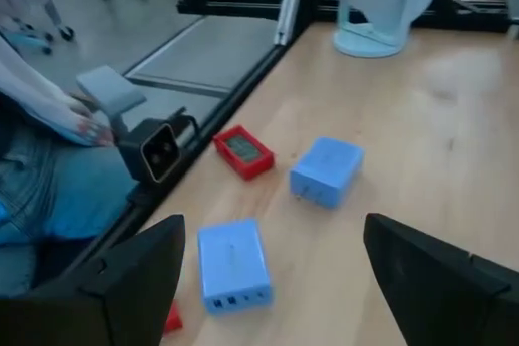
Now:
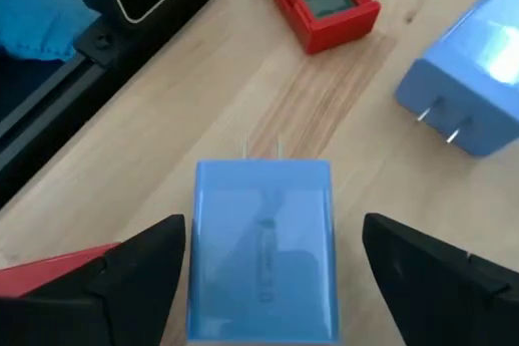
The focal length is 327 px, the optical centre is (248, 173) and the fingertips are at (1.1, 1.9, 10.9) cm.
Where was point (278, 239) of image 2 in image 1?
[237, 250]
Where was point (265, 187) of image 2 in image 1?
[228, 233]
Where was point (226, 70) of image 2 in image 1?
[206, 195]
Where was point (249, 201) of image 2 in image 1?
[222, 239]
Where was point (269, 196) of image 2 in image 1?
[230, 237]
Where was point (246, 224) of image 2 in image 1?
[222, 248]
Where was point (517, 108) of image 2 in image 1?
[333, 182]
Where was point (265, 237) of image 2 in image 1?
[231, 251]
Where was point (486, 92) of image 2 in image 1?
[320, 179]
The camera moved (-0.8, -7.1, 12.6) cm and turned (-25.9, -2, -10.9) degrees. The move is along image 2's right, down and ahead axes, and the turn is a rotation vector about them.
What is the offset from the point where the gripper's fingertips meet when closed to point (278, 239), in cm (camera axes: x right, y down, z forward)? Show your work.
Same point in image 1: (237, 250)
Lens distortion: small
With the camera's turn undone = (237, 250) rotated by (25.9, 2, 10.9) degrees = (248, 98)
Shift in y = 98 - 239 = -141 px
Pixels from centre = 98 - 173 = -75 px
Depth = (focal length × move down - pixels from centre × move ahead) / shift = (327 × (-7.1) - (-75) × 12.6) / (-141) = (-2321.7 - (-945)) / (-141) = -1376.7 / (-141) = 9.8 cm
Right of the camera = (x - centre x) × depth / focal length = (278 - 248) × 9.8 / 327 = 0.9 cm
Down from the camera = (y - centre y) × depth / focal length = (239 - 173) × 9.8 / 327 = 2.0 cm
From the fingertips = (right, down, depth) - fingertips = (0.9, 2.0, 9.8) - (1.1, 1.9, 10.9) = (-0.2, 0.1, -1.1) cm
Between the fingers? yes
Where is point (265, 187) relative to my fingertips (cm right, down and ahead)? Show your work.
Same point in image 1: (228, 233)
Lens distortion: small
With the camera's turn undone = (228, 233) rotated by (25.9, 2, 10.9) degrees = (242, 79)
Shift in y = 79 - 187 = -108 px
Pixels from centre = 79 - 173 = -94 px
Depth = (focal length × move down - pixels from centre × move ahead) / shift = (327 × (-7.1) - (-94) × 12.6) / (-108) = (-2321.7 - (-1184.4)) / (-108) = -1137.3 / (-108) = 10.5 cm
Right of the camera = (x - centre x) × depth / focal length = (265 - 248) × 10.5 / 327 = 0.5 cm
Down from the camera = (y - centre y) × depth / focal length = (187 - 173) × 10.5 / 327 = 0.4 cm
From the fingertips = (right, down, depth) - fingertips = (0.5, 0.4, 10.5) - (1.1, 1.9, 10.9) = (-0.6, -1.5, -0.4) cm
Between the fingers? maybe
